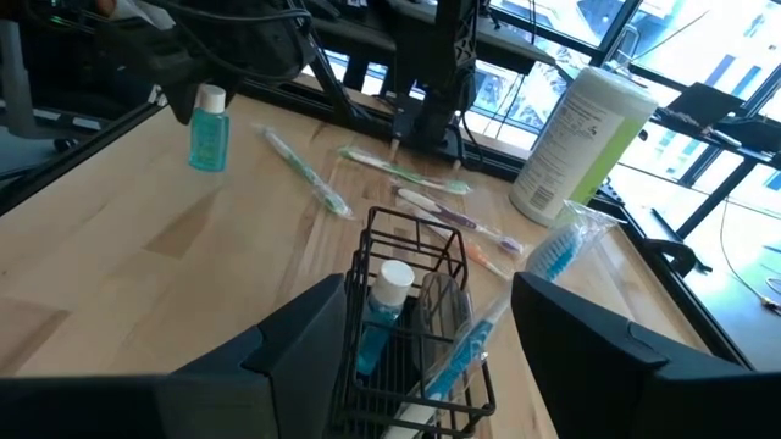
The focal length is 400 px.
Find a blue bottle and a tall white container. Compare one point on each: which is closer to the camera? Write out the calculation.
Blue bottle: pixel (381, 311), depth: about 25.5 cm
Tall white container: pixel (575, 139), depth: about 52.8 cm
Compare the depths: 25.5 < 52.8
Answer: blue bottle
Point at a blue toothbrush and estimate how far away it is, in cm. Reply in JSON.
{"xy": [457, 354], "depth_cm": 21.2}
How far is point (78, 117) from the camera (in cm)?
115.7
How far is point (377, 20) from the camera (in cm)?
98.8
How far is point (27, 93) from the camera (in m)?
1.03
